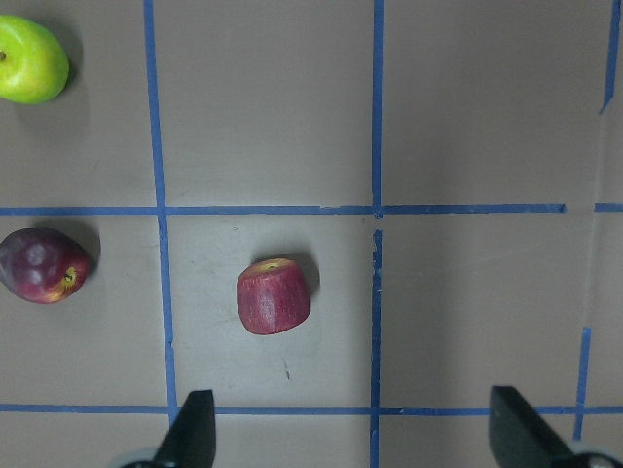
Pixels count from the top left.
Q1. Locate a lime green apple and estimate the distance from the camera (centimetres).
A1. (30, 58), 42.3 centimetres

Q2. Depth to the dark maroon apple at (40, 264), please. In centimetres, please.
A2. 45.1

